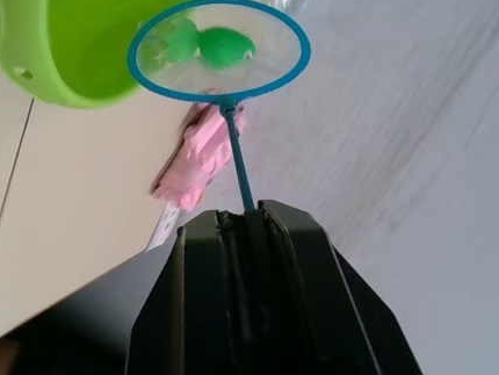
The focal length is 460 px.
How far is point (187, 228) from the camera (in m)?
0.081
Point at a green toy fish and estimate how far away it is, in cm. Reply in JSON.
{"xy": [223, 44], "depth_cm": 19.6}
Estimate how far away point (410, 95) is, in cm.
63.9
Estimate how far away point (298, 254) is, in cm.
7.0
